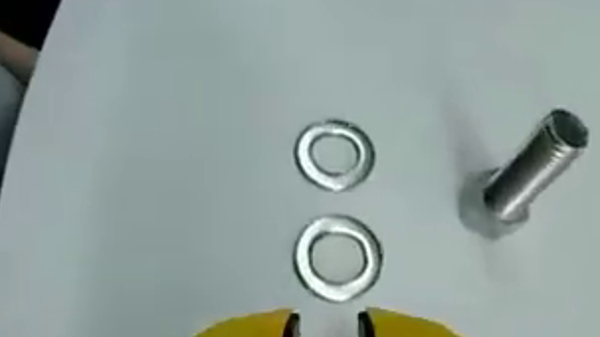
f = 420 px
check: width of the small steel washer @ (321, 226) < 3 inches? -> yes
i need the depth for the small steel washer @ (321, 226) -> about 6.8 inches
